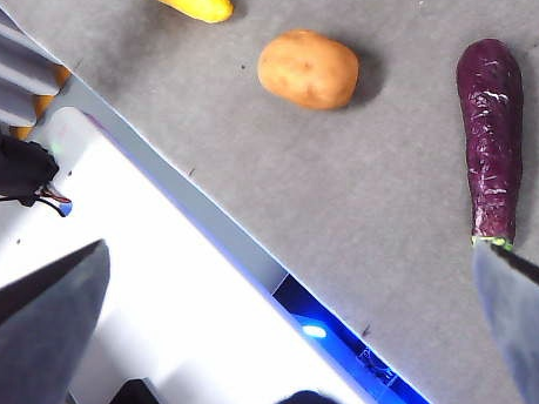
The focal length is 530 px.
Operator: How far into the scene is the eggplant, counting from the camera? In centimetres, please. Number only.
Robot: 37.3
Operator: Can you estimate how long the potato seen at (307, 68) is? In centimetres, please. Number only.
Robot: 8.6
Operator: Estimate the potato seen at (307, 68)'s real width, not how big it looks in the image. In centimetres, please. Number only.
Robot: 5.8
